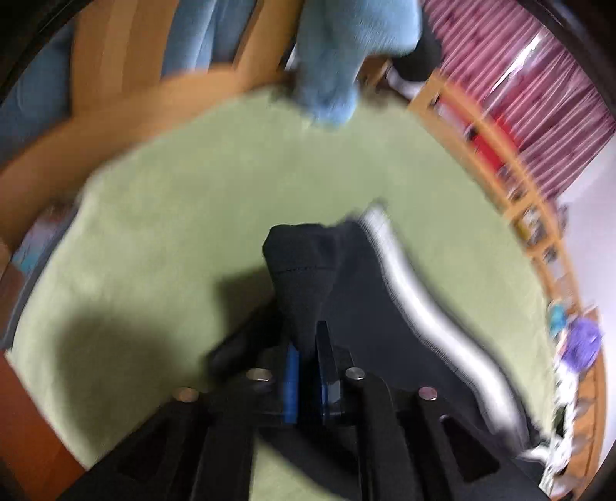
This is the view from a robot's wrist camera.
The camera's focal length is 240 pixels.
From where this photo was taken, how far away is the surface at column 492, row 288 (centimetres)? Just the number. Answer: 41.4
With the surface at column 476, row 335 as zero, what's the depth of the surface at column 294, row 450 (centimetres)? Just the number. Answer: -17.8
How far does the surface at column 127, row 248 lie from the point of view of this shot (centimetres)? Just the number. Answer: 14.2
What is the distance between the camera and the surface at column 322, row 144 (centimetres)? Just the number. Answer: 34.1
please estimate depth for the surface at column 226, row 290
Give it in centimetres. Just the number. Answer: 16.9
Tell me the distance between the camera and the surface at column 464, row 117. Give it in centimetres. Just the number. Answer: 135.8
